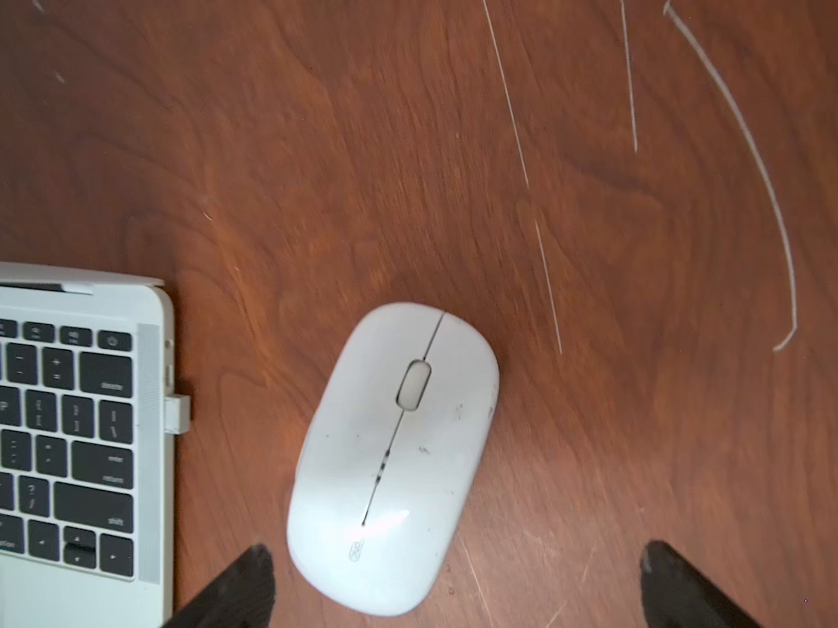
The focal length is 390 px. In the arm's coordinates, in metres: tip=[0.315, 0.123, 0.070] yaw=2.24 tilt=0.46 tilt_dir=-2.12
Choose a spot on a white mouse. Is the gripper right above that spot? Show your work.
White mouse: at (392, 455)
Spot straight below the gripper: (491, 476)
Gap right in the picture ≈ -0.028 m
Gap up in the picture ≈ 0.016 m
Picture right, in the arm's axes = (cos(yaw), sin(yaw)) = (cos(2.24), sin(2.24)) = (-0.620, 0.784)
Picture up, in the arm's axes = (-sin(yaw), cos(yaw)) = (-0.784, -0.620)
Move = gap right × picture right + gap up × picture up = -0.028 × (-0.620, 0.784) + 0.016 × (-0.784, -0.620) = (0.005, -0.032) m
Goal = tip + move = (0.315, 0.123) + (0.005, -0.032) = (0.320, 0.091) m
Length of the move = √(0.005² + (-0.032)²) = 0.032 m
Lined up (within 0.02 m)? 0.032 ≥ 0.02, so no
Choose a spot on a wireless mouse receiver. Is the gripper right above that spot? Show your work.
Wireless mouse receiver: at (177, 415)
Spot straight below the gripper: (491, 476)
Gap right in the picture ≈ -0.134 m
Gap up in the picture ≈ 0.019 m
Picture right, in the arm's axes = (cos(yaw), sin(yaw)) = (cos(2.24), sin(2.24)) = (-0.620, 0.784)
Picture up, in the arm's axes = (-sin(yaw), cos(yaw)) = (-0.784, -0.620)
Move = gap right × picture right + gap up × picture up = -0.134 × (-0.620, 0.784) + 0.019 × (-0.784, -0.620) = (0.068, -0.117) m
Goal = tip + move = (0.315, 0.123) + (0.068, -0.117) = (0.383, 0.006) m
Length of the move = √(0.068² + (-0.117)²) = 0.135 m
Lined up (within 0.02 m)? 0.135 ≥ 0.02, so no
